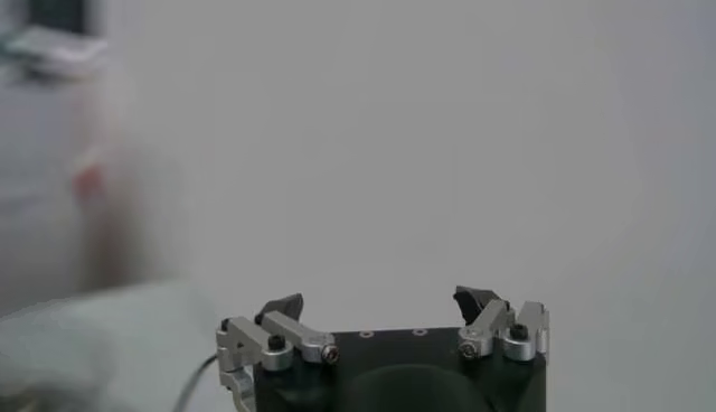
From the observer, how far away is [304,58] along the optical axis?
44.9cm

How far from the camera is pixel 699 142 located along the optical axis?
262 millimetres

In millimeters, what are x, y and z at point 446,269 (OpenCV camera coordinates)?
(84, 58, 368)

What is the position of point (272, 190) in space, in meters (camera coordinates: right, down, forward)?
(-0.122, -0.026, 0.502)

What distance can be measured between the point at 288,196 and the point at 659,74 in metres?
0.389

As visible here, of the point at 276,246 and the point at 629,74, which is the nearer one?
the point at 629,74

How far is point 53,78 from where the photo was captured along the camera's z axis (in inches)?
31.53

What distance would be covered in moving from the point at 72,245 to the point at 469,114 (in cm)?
100.2

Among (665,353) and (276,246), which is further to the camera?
(276,246)

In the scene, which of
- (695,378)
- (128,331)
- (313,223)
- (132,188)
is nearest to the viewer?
(695,378)

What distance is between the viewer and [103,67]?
0.794 metres

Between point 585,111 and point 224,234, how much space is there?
0.497 m

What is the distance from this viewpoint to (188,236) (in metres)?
0.637

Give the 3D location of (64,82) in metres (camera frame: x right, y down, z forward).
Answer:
(-0.661, -0.284, 0.816)

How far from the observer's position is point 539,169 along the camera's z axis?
0.318m

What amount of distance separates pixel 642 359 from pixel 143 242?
0.814 meters

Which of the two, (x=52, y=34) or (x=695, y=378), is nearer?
(x=695, y=378)

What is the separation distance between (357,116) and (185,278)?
457mm

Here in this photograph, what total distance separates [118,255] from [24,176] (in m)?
0.252

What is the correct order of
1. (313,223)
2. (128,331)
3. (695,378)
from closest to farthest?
1. (695,378)
2. (313,223)
3. (128,331)

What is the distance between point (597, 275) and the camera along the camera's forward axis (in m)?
0.302

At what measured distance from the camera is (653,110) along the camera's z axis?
0.273 metres

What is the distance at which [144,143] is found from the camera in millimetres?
715
